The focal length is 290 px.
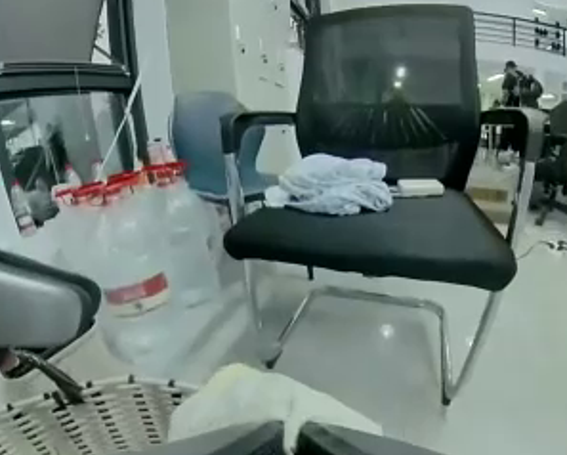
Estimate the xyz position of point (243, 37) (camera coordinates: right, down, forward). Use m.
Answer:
(-0.223, -1.069, 1.521)

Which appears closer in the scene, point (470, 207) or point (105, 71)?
point (470, 207)

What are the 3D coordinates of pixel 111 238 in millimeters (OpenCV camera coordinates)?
(-464, 16, 725)

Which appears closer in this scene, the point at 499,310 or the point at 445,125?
the point at 445,125

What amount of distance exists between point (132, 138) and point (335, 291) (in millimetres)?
1614

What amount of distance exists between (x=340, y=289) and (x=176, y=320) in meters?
0.625

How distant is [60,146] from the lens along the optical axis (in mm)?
1423

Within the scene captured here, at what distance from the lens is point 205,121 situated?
3.942 ft

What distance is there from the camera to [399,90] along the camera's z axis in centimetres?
71.3

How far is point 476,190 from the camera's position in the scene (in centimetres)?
211.6

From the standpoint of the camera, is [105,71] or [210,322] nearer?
[210,322]

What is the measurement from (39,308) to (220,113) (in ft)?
4.284

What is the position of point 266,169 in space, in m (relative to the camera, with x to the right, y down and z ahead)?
(-0.114, -0.388, 1.939)

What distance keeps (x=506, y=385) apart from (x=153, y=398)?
84.8 centimetres

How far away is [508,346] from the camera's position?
0.714 meters

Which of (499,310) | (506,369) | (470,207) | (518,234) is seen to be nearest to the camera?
(518,234)

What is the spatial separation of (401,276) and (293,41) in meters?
2.546

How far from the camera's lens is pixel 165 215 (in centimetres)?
93.8

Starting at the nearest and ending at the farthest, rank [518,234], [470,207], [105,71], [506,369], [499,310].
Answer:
[518,234] < [470,207] < [506,369] < [499,310] < [105,71]

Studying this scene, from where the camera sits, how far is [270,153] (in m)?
1.981

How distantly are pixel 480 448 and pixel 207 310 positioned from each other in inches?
38.13

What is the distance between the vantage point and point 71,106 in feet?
4.780

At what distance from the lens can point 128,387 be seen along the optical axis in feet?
0.728
